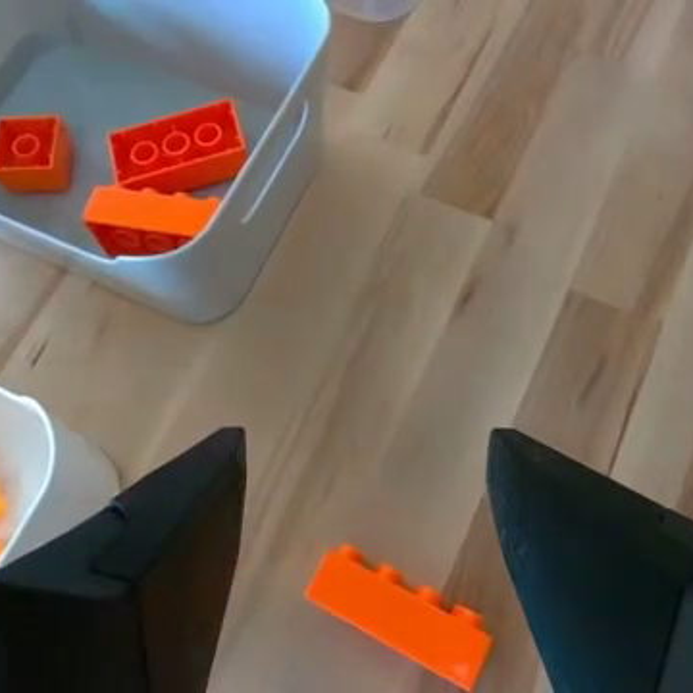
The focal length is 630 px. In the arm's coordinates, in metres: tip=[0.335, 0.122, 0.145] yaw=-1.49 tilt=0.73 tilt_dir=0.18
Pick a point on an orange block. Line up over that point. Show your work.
Orange block: at (397, 615)
Going straight down, the gripper lands at: (380, 541)
Error right in the image ~ 0.005 m
Error up in the image ~ -0.027 m
Image right, in the arm's axes = (cos(yaw), sin(yaw)) = (cos(-1.49), sin(-1.49)) = (0.081, -0.997)
Image up, in the arm's axes = (-sin(yaw), cos(yaw)) = (0.997, 0.081)
Move = error right * image right + error up * image up = 0.005 * (0.081, -0.997) + (-0.027) * (0.997, 0.081) = (-0.027, -0.007) m
Target = tip + move = (0.335, 0.122) + (-0.027, -0.007) = (0.308, 0.115) m
Distance to move = sqrt((-0.027)**2 + (-0.007)**2) = 0.028 m
Lined up before the move (within 0.02 m)? 0.028 >= 0.02, so no
